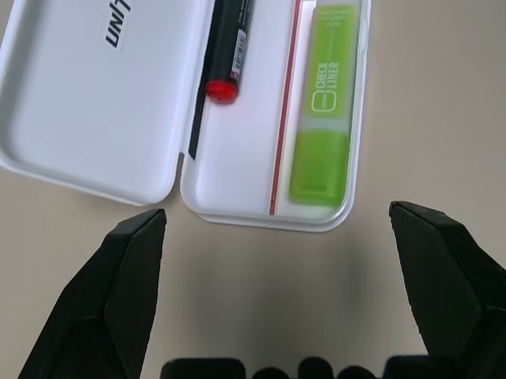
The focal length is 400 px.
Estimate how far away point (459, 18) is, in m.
0.203
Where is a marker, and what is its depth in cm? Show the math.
Position in the image: (228, 61)
Edge pixels: (218, 29), (247, 33)
Span in pixels = √((247 - 218)² + (33 - 29)²) = 29 px
Actual span ≈ 1.6 cm
Distance = focal length · actual span / span in pixels = 400 · 1.6 / 29 = 22.1 cm
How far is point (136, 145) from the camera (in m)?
0.193
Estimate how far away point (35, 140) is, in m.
0.164
